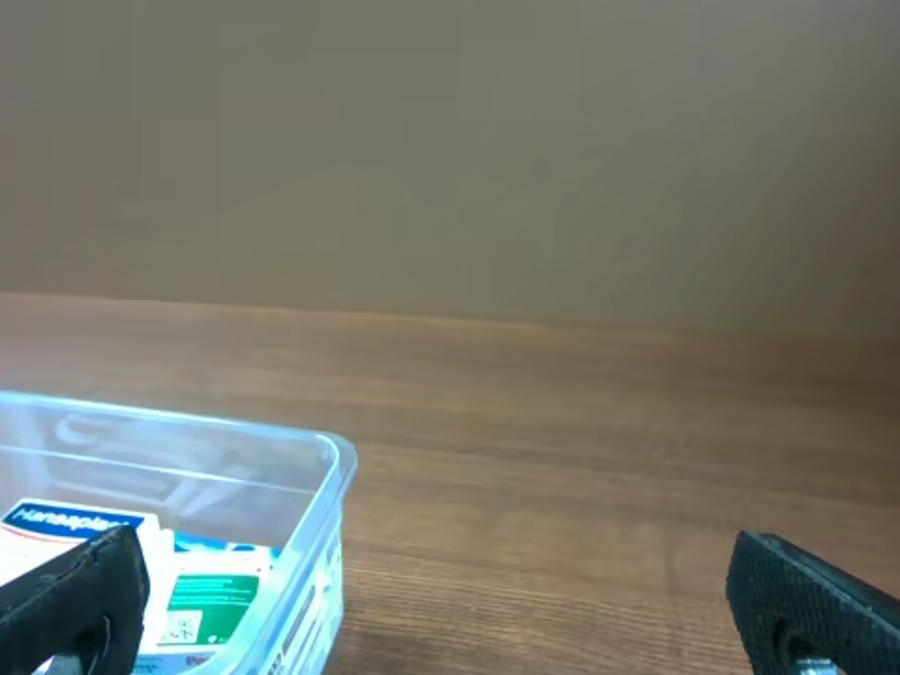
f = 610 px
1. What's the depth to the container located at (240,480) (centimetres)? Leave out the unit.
30.3
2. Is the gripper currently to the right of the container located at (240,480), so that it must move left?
yes
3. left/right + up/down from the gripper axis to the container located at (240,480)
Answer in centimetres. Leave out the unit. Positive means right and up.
(-10.7, -12.1)
